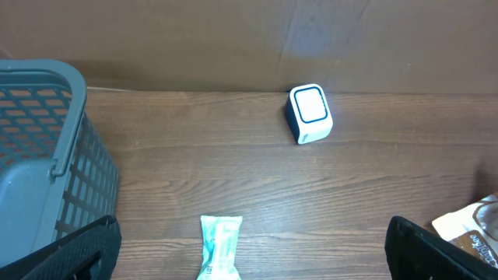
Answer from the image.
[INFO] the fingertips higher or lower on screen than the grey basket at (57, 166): lower
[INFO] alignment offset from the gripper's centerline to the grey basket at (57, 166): left 225 millimeters and down 84 millimeters
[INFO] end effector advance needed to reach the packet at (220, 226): 315 millimeters
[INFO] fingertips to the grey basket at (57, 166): 299 millimeters
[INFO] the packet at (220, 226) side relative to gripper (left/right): left
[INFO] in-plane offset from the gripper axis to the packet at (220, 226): left 62 millimeters and down 313 millimeters
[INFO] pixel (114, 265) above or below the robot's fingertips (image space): below
